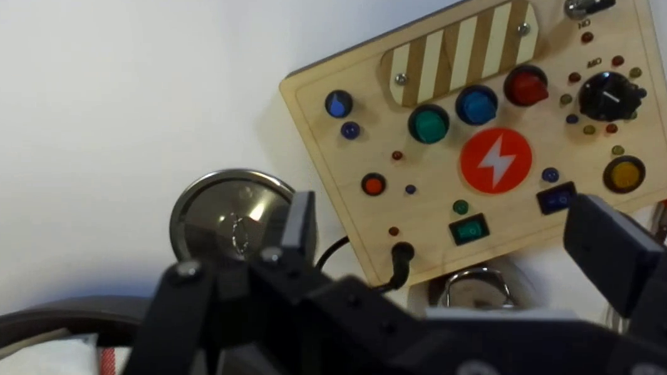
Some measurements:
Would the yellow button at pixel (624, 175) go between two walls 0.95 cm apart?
no
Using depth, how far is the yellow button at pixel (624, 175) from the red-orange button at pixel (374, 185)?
About 13.5 cm apart.
